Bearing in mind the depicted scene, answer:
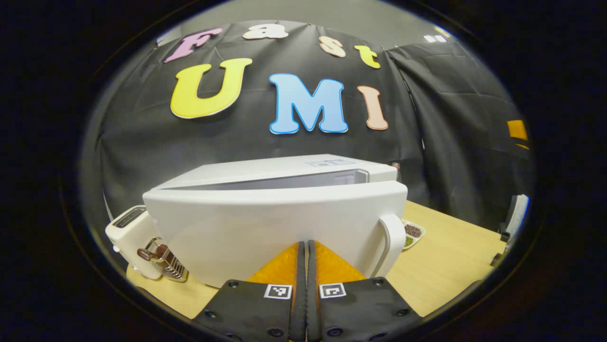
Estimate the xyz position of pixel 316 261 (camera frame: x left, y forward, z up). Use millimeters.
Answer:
(-10, 100, -78)

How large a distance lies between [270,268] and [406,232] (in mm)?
488

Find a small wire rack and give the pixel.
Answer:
[166, 264]

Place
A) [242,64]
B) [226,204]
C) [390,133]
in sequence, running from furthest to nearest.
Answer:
1. [390,133]
2. [242,64]
3. [226,204]

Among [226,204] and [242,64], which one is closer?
[226,204]

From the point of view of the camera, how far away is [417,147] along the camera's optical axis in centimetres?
83.1

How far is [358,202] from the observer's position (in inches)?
5.33

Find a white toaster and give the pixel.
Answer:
(125, 225)

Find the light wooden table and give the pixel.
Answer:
(446, 261)

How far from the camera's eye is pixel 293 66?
0.54 meters

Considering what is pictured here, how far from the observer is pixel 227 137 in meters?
0.49

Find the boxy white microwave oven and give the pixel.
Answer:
(284, 168)

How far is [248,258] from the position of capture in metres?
0.13

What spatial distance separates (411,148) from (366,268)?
3.209ft

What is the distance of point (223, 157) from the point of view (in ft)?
1.60

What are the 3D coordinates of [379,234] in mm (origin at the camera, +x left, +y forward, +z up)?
(-86, 144, -79)

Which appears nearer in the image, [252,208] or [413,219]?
[252,208]

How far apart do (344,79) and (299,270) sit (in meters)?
0.89

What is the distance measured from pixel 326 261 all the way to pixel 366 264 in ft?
0.32

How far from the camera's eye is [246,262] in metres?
0.13

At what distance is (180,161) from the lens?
0.42m
